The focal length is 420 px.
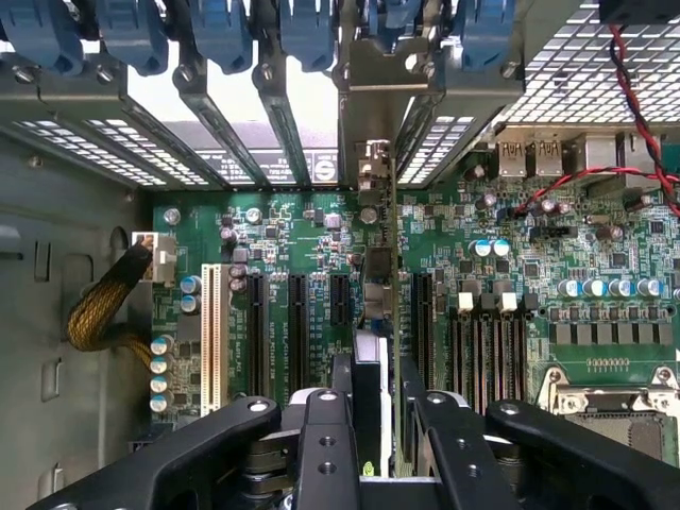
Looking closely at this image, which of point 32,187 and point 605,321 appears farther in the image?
point 605,321

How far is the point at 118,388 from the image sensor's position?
0.19m

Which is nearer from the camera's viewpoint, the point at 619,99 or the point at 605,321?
the point at 619,99

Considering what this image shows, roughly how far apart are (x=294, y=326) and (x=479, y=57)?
0.473 feet

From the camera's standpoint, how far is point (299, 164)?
172 mm

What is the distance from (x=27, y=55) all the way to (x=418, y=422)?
127 millimetres

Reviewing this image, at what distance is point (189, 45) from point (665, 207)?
0.24m

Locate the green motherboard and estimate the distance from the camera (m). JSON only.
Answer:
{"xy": [319, 240], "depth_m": 0.212}

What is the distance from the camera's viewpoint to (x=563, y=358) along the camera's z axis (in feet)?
0.68

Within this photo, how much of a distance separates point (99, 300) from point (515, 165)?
0.19 m

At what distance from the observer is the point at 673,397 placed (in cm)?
20.5

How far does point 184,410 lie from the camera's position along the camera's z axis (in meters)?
0.20

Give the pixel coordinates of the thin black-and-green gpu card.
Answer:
(371,320)

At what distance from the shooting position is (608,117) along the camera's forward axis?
17.3 centimetres

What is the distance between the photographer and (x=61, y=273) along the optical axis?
15.5 cm

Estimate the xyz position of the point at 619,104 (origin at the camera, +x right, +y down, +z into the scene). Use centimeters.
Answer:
(10.9, -6.0, 16.1)

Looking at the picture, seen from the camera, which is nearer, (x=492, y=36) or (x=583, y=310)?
(x=492, y=36)

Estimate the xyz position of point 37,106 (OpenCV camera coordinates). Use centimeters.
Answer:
(-7.9, -4.0, 10.8)

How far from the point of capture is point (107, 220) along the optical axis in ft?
0.61
